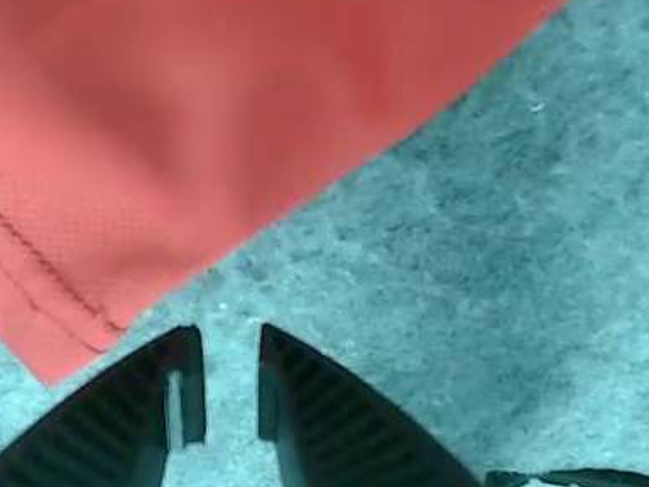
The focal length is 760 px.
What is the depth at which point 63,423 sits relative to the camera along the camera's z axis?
0.333 ft

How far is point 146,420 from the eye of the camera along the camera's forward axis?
105 millimetres

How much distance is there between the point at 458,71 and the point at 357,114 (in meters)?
0.020

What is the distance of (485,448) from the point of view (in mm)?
231

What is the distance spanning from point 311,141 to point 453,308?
66 mm

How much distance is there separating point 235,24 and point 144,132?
26 mm

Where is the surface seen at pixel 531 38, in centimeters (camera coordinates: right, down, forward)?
(4.0, -4.0, 15.1)

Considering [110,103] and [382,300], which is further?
[382,300]

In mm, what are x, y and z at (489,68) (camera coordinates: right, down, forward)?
(31, -33, 145)

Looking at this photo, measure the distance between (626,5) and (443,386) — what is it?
10.5cm

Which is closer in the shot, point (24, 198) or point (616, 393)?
point (24, 198)

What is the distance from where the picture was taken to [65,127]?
0.134 metres

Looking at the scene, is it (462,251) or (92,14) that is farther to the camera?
(462,251)

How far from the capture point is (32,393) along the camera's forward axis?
178 millimetres

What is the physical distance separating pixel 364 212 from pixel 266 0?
54 millimetres

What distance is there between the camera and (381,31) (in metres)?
0.138

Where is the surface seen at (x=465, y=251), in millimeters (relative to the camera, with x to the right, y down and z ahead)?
(32, 2, 181)

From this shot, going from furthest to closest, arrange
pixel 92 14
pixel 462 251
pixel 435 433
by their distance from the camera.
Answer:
pixel 435 433 > pixel 462 251 > pixel 92 14

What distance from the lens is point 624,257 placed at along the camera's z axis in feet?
0.637

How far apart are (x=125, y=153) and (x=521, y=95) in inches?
3.16

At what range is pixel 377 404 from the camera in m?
0.110

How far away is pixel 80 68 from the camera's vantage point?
0.130 m

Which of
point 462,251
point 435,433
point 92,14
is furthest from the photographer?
point 435,433
